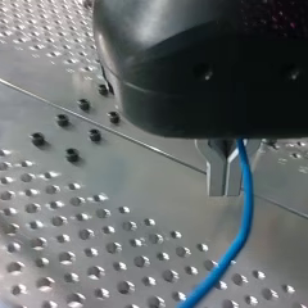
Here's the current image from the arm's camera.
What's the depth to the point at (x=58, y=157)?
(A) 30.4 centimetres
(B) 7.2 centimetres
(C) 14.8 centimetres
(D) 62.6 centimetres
A
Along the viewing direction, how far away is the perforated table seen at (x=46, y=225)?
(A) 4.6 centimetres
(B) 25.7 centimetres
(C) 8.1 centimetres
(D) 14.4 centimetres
B
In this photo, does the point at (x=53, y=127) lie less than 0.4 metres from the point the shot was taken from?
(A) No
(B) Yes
B
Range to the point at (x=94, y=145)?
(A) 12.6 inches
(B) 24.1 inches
A
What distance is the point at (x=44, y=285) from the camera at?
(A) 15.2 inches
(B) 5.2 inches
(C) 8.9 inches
C
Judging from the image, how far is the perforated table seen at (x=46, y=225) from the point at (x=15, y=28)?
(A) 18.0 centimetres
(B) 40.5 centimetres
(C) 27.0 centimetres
C
